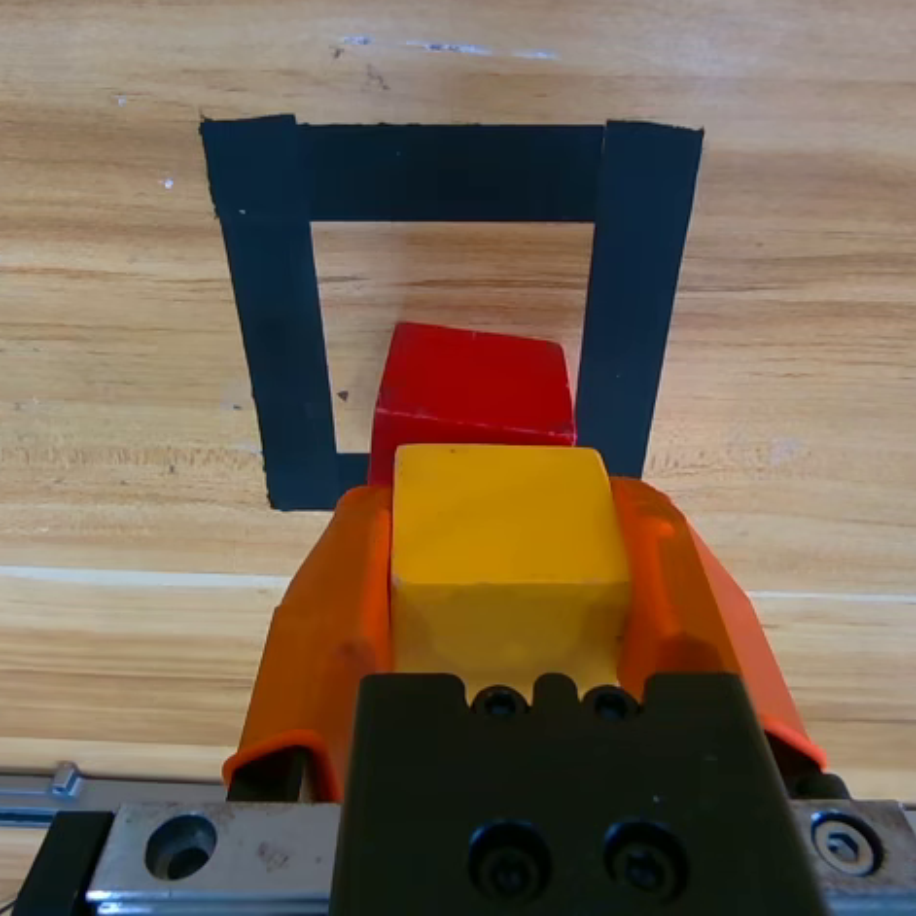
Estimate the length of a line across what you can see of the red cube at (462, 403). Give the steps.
Actual size: about 4.1 cm
Edge pixels: (378, 403), (570, 403)
Apparent size = 570 - 378 = 192 px
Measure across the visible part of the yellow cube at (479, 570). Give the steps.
Actual size: about 3.7 cm
Edge pixels: (391, 570), (627, 570)
Apparent size = 627 - 391 = 236 px
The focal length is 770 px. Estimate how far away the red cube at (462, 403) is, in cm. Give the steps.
Distance = focal length * actual size / apparent size = 770 * 4.1 / 192 = 16.4 cm
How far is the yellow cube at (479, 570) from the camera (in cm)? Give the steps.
Distance = focal length * actual size / apparent size = 770 * 3.7 / 236 = 12.1 cm
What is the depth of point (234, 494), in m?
0.213
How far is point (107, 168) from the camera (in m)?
0.161
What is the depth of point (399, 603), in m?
0.121
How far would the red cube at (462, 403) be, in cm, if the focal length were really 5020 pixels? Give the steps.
Distance = focal length * actual size / apparent size = 5020 * 4.1 / 192 = 107.2 cm
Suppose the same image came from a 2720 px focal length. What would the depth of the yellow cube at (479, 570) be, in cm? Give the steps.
Distance = focal length * actual size / apparent size = 2720 * 3.7 / 236 = 42.6 cm
